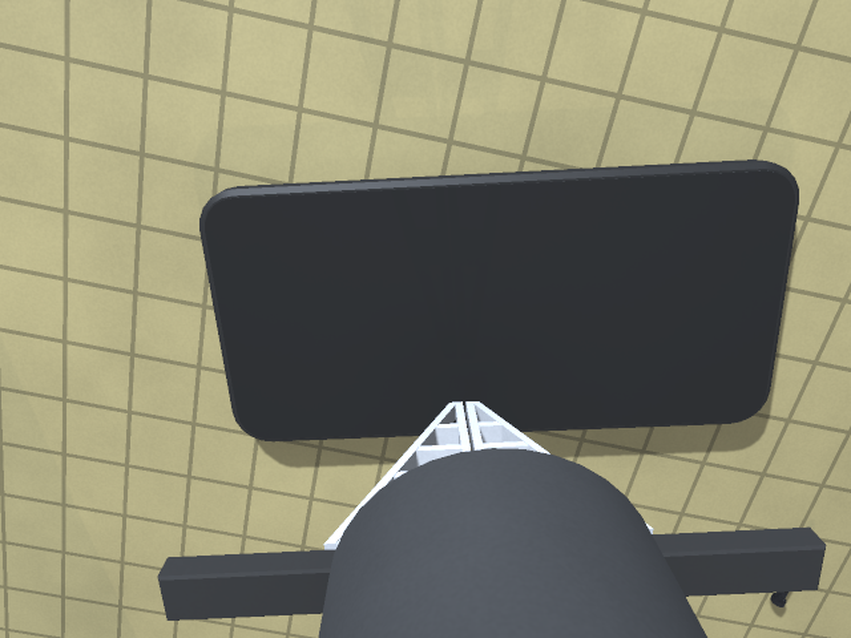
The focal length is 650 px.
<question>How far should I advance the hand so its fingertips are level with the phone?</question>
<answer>Around 0.6 cm</answer>
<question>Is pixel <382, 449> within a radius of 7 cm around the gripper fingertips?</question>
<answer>Yes</answer>
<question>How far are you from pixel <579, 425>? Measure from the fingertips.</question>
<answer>Around 3.6 cm</answer>
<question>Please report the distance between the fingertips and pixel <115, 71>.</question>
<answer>Around 12.7 cm</answer>
